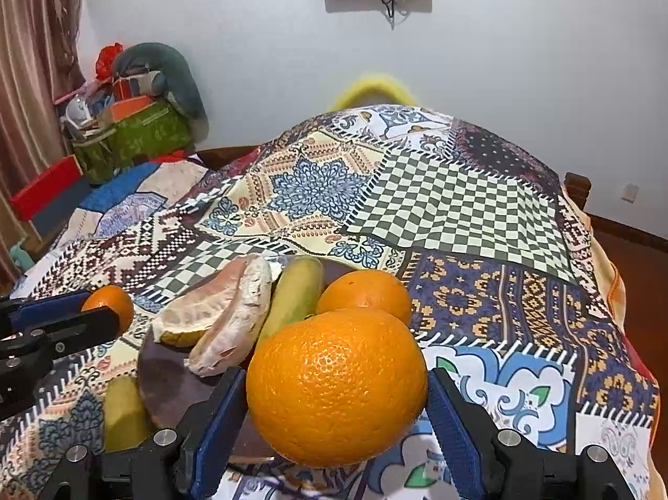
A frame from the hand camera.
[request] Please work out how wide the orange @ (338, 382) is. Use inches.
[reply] Something like 2.3 inches.
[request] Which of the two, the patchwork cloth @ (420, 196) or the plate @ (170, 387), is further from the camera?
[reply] The patchwork cloth lies farther out.
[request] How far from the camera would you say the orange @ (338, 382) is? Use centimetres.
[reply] Close to 8.9 centimetres.
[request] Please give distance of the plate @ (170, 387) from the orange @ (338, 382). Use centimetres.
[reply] approx 16.1 centimetres
